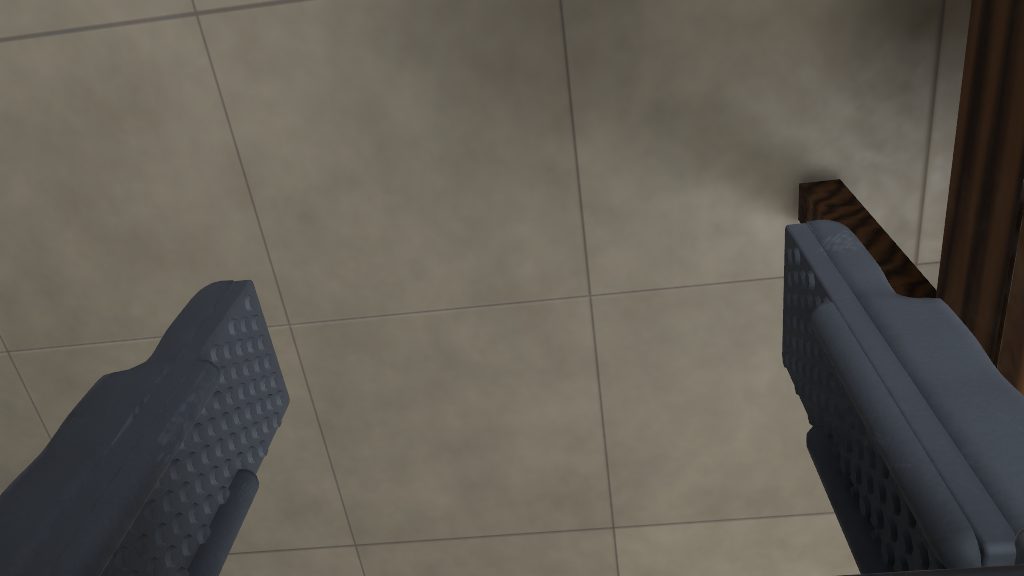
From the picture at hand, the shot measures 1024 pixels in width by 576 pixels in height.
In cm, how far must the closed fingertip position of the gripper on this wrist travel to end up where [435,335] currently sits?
149.8

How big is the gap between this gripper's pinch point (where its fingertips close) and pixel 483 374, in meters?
1.537

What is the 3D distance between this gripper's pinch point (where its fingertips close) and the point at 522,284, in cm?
142.5

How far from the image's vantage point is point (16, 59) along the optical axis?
1.414 metres

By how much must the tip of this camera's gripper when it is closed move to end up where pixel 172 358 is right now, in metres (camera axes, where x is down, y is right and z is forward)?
(0.005, -0.054, -0.026)

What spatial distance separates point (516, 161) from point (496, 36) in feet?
0.716

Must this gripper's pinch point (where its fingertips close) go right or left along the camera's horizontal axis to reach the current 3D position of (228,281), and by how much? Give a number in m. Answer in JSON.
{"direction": "left", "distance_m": 0.053}

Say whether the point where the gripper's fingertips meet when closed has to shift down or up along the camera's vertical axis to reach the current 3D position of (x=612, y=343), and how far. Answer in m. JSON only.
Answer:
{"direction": "down", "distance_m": 0.104}

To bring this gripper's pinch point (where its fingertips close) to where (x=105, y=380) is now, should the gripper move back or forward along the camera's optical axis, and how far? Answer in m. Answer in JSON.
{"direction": "back", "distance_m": 0.029}

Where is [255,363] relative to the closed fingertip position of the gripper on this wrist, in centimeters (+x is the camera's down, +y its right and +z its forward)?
(0.8, -4.8, -0.5)

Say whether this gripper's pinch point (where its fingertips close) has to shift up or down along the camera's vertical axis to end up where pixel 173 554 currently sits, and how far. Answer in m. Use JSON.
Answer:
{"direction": "down", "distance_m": 0.031}

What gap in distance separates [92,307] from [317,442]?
1.729ft

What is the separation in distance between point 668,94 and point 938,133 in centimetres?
46.7

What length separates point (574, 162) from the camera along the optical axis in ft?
4.788

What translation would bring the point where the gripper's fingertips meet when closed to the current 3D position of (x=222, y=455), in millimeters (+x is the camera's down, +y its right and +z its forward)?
(21, -48, -22)

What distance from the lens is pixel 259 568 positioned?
196.9 centimetres

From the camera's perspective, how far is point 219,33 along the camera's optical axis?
1.379 m

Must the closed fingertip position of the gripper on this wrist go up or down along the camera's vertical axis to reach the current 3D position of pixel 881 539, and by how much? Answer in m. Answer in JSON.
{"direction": "down", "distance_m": 0.027}

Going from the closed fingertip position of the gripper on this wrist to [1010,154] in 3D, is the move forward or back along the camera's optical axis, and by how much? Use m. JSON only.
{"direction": "forward", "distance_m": 0.550}

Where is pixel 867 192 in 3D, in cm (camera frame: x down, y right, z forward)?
(-16.9, 63.0, 146.3)
